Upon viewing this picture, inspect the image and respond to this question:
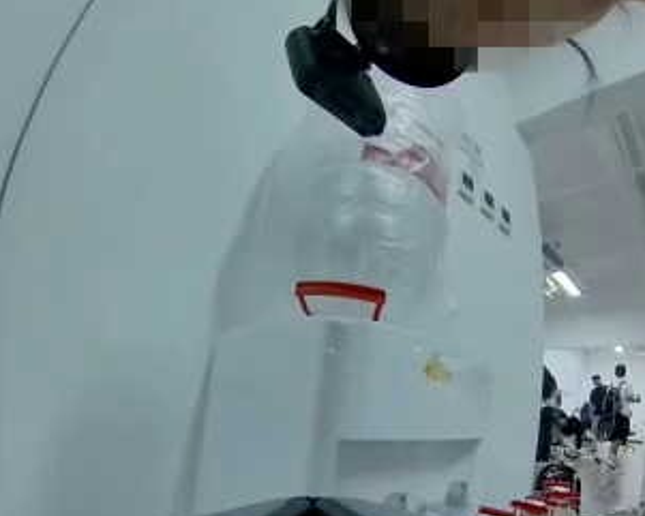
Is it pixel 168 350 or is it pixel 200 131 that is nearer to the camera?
pixel 168 350

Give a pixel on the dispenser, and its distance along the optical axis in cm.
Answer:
[348,412], 23.8 cm

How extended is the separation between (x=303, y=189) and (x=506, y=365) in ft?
3.136

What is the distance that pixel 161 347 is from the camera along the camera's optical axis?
41.2 centimetres

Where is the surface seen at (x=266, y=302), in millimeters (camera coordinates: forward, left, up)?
(451, 79, -62)

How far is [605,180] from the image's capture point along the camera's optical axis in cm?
329.7

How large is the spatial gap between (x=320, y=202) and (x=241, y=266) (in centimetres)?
16.7

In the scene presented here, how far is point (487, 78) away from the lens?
1416 millimetres

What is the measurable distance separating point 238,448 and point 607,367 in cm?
762.1

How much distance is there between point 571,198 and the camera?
12.372 feet

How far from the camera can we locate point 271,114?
2.032ft

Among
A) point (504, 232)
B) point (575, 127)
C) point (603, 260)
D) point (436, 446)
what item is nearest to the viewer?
point (436, 446)

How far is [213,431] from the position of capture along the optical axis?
380mm

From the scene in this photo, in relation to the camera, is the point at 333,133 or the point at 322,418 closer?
the point at 322,418

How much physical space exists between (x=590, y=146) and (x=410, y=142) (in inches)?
156.51

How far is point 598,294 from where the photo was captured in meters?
5.309

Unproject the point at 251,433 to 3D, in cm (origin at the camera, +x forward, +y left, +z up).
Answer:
(30.2, 7.7, -18.3)

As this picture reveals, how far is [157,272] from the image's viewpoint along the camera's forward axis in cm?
43.7
